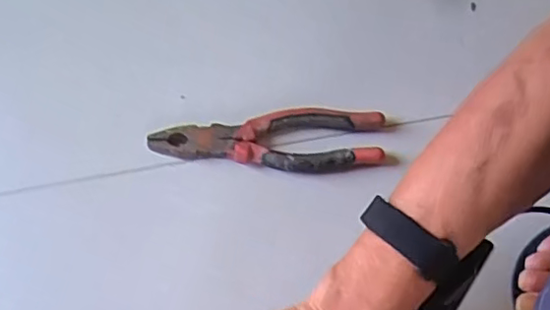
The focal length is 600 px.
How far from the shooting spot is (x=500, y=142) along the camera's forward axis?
34.7 centimetres

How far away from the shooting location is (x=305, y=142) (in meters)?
0.53

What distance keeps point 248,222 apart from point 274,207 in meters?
0.03

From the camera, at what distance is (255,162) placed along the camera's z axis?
0.52m

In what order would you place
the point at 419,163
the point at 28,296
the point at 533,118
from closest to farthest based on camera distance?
the point at 533,118, the point at 419,163, the point at 28,296

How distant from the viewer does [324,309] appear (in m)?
0.39

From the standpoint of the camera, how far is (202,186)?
0.52 m

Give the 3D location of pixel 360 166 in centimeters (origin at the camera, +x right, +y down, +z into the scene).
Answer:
(7.4, 1.0, 51.4)

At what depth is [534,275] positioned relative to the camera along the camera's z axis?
46.3 centimetres

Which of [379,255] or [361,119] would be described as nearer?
[379,255]

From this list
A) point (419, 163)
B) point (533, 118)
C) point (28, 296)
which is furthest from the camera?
point (28, 296)

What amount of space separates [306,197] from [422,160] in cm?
15.6

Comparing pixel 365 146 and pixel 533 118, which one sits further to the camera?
pixel 365 146

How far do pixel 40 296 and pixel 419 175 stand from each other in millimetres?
323

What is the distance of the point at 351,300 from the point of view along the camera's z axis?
38.2 cm

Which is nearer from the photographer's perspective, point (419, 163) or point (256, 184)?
point (419, 163)

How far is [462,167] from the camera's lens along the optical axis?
1.171ft

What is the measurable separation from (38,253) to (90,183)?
72 mm

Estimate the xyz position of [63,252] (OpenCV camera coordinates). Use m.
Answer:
(-0.178, 0.082, 0.504)

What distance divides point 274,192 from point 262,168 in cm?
2.3

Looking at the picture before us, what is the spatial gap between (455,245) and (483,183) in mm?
47

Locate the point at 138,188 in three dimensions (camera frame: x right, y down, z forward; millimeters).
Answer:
(-118, 29, 521)

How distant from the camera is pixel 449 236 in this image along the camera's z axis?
366 millimetres
